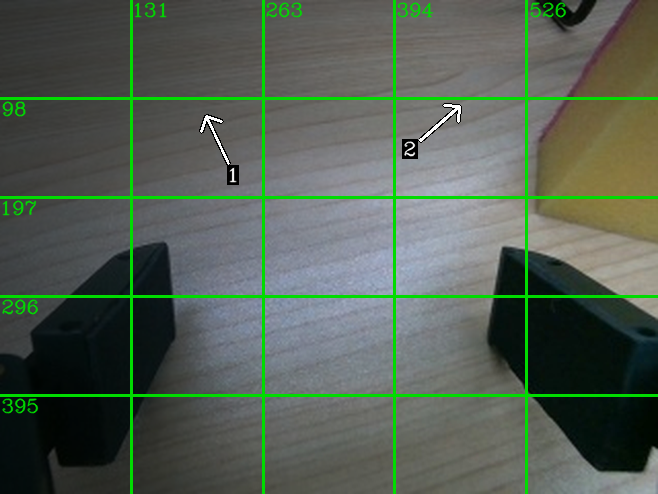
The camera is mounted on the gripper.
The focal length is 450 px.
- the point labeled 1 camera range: 13cm.
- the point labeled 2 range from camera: 15cm.
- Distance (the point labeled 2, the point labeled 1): 8cm.
